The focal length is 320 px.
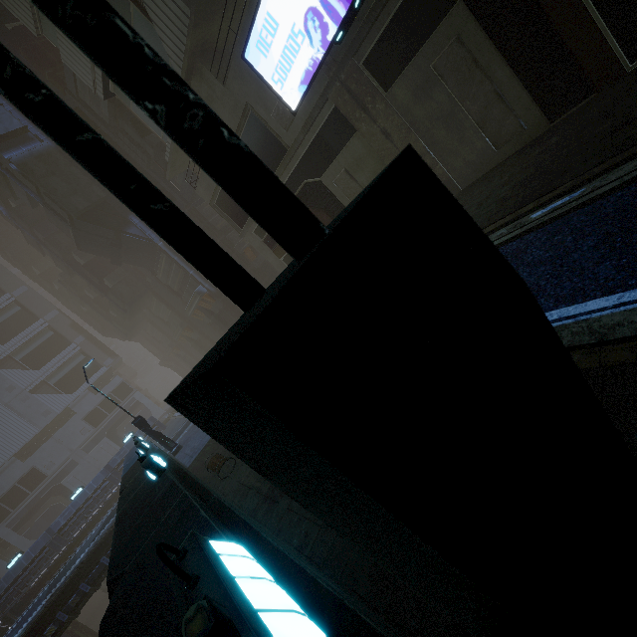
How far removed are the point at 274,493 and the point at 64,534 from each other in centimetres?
3377

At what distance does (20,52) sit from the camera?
24.1 meters

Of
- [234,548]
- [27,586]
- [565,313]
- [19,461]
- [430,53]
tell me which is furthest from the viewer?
[19,461]

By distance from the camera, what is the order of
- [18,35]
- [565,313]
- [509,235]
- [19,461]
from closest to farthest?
[565,313]
[509,235]
[18,35]
[19,461]

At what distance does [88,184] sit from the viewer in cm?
2628

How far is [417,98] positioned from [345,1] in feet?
11.7

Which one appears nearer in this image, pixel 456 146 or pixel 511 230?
pixel 511 230

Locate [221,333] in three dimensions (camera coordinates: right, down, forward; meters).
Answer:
(-10.77, 1.71, 35.34)

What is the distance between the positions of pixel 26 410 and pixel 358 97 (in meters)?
61.9

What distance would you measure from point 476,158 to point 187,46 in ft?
41.3

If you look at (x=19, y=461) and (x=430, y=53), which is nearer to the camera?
(x=430, y=53)

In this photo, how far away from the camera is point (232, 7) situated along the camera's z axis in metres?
13.5

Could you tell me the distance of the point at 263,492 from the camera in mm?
6910

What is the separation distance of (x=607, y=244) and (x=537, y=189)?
11.4ft

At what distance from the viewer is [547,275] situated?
4934mm

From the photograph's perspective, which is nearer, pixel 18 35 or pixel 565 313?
pixel 565 313

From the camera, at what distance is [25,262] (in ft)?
171

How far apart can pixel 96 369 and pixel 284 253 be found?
5027cm

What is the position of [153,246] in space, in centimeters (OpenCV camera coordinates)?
(-1489, -652, 2880)

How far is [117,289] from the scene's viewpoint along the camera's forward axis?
35.8m

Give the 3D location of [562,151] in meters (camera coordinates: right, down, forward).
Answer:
(5.88, -4.01, 7.67)

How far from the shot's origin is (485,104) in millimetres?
9984

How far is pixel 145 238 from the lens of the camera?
28.0 metres
